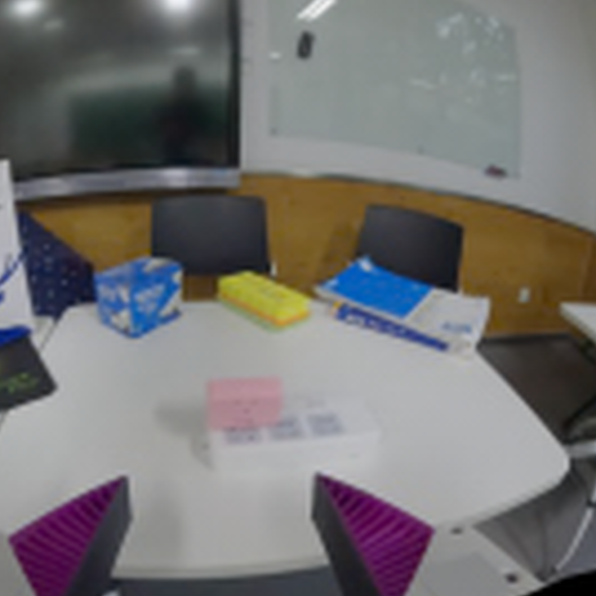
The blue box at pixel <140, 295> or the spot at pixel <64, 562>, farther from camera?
blue box at pixel <140, 295>
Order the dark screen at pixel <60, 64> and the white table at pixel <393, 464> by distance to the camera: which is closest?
white table
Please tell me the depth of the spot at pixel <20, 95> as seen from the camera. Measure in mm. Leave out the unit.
1066
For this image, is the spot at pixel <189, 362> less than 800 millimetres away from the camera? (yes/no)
yes
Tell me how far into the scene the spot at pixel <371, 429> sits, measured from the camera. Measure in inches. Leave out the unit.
15.0
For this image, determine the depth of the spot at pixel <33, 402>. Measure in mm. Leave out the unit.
381
